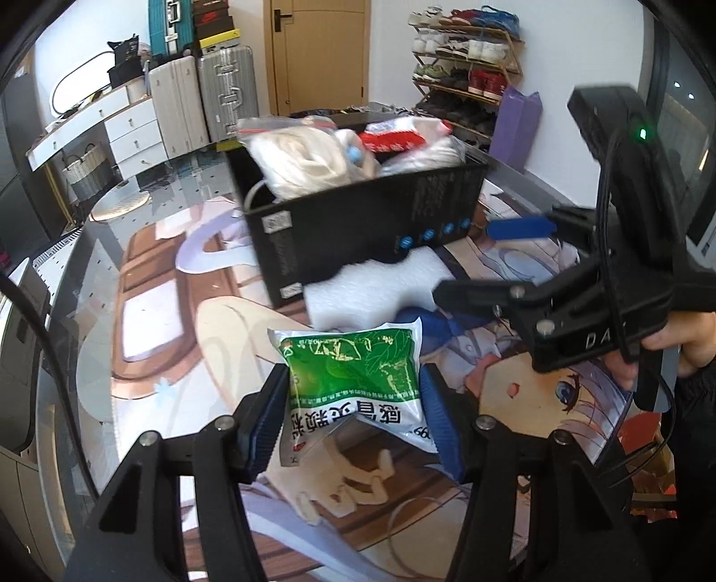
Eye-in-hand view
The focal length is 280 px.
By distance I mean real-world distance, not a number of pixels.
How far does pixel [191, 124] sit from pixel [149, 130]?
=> ~28.3 cm
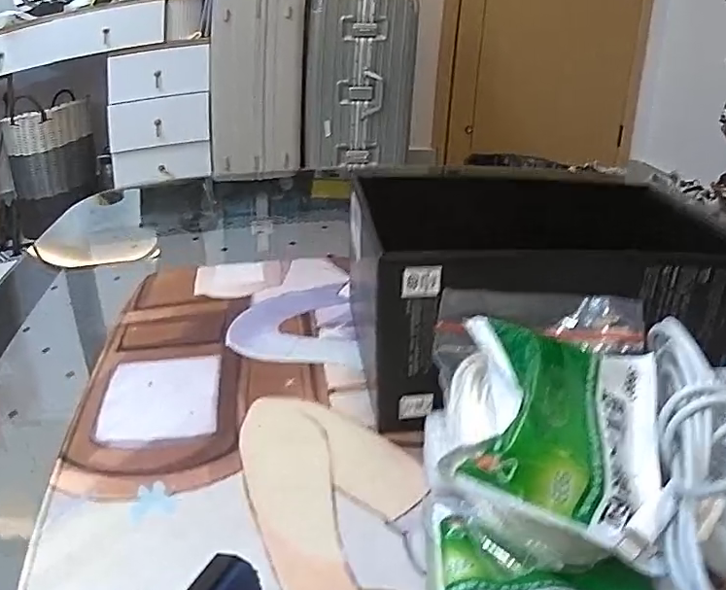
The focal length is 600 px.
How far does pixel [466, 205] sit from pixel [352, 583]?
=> ~20.9 cm
